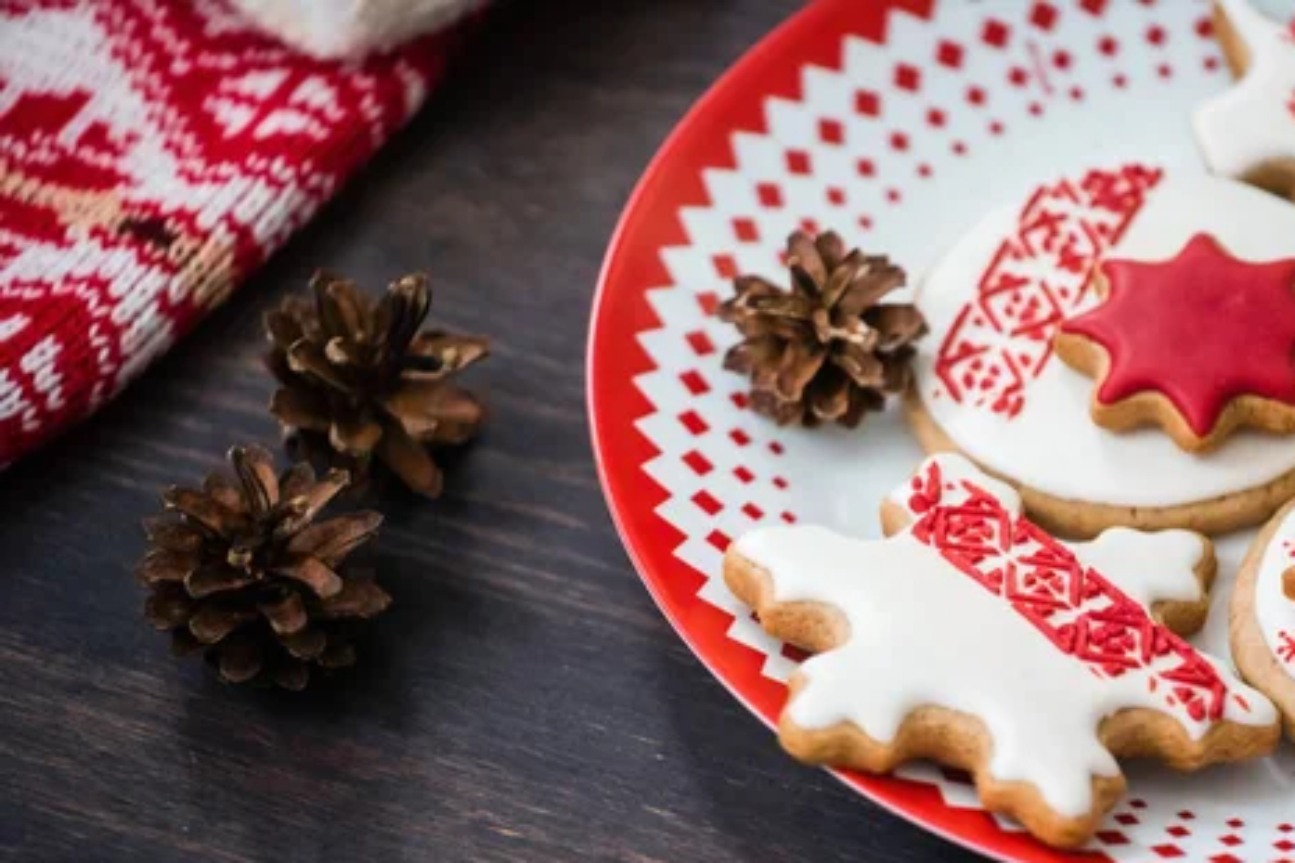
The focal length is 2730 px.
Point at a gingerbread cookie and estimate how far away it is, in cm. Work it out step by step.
Location: (998, 650)
Endpoints: (725, 577), (1276, 722)
Size in the image = √((1276 − 725)² + (722 − 577)²) = 570 px
True size ≈ 7.9 cm
Depth = focal length × true size ÷ size in the image = 2730 × 7.9 ÷ 570 = 37.8 cm
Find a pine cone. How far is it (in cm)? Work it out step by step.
Location: (260, 572)
Endpoints: (162, 502), (352, 630)
Size in the image = √((352 − 162)² + (630 − 502)²) = 229 px
True size ≈ 3.3 cm
Depth = focal length × true size ÷ size in the image = 2730 × 3.3 ÷ 229 = 39.3 cm
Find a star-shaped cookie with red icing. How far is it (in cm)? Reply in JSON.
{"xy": [1204, 343], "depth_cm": 40.9}
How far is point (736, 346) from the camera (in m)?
0.428
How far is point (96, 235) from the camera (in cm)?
44.6
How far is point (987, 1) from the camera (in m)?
0.469
